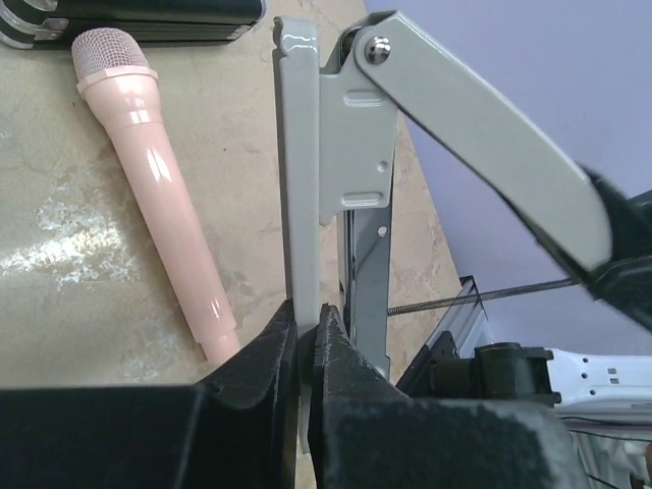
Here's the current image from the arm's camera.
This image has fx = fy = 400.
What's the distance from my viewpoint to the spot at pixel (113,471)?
2.9 cm
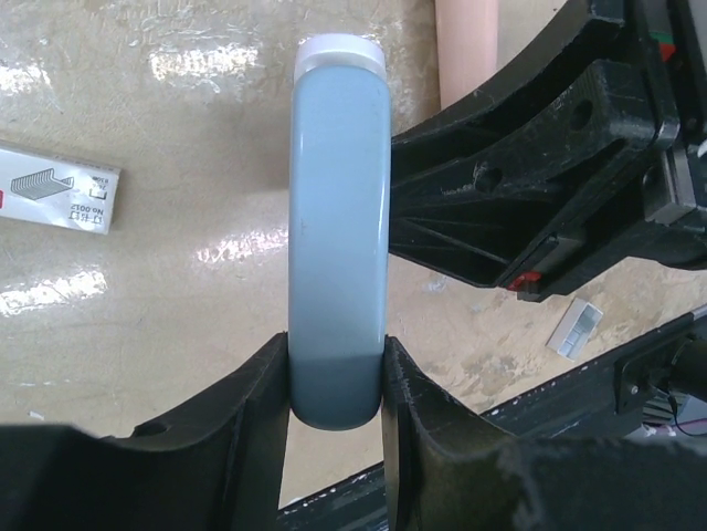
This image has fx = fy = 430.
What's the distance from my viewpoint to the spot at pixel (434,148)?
16.9 cm
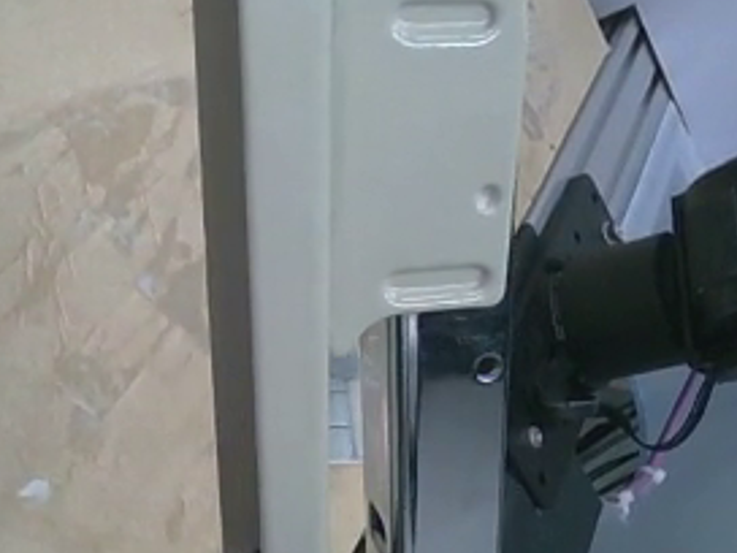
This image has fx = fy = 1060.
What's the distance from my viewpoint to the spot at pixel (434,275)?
11.2 cm
